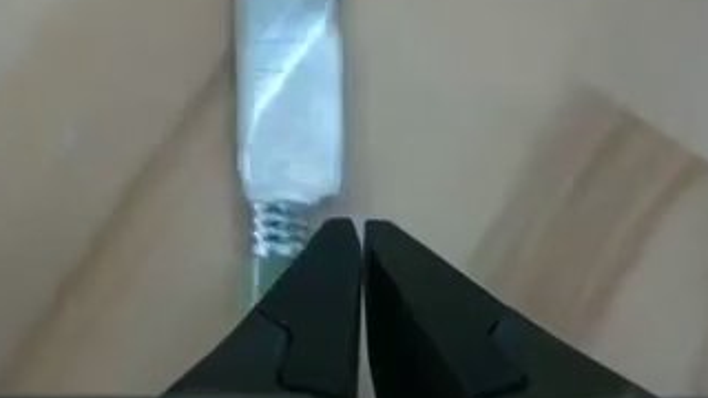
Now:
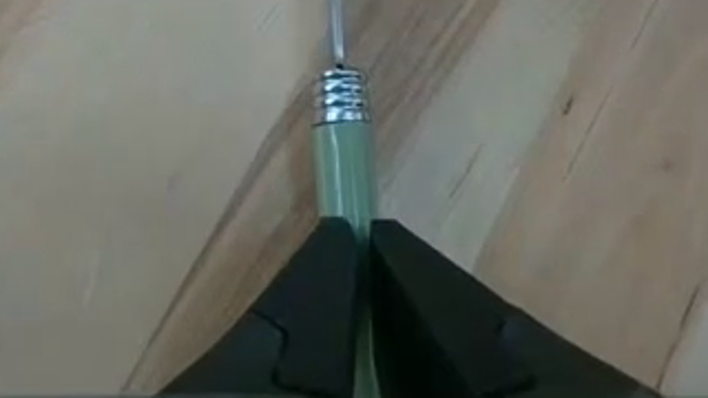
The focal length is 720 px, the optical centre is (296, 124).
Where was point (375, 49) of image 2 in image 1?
hidden
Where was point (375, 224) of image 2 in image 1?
on the gripper
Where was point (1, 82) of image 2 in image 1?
[85, 377]
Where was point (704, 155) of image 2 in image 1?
out of view
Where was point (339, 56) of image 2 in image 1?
hidden
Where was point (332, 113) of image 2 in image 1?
out of view
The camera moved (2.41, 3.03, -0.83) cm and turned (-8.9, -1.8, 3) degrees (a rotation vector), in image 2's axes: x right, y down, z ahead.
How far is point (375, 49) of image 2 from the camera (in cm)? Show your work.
Same point in image 1: hidden, so can't triangulate
Depth by eye ≈ 13.4 cm
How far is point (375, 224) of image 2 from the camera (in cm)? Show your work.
Same point in image 1: it moves with the camera, so can't triangulate
Depth by eye ≈ 10.4 cm
